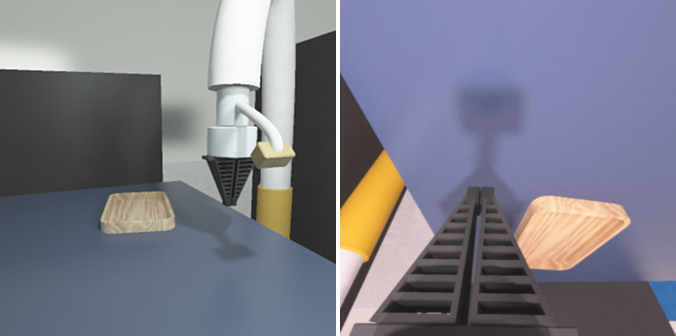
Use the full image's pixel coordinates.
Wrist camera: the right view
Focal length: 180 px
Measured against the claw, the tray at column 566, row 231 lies right.
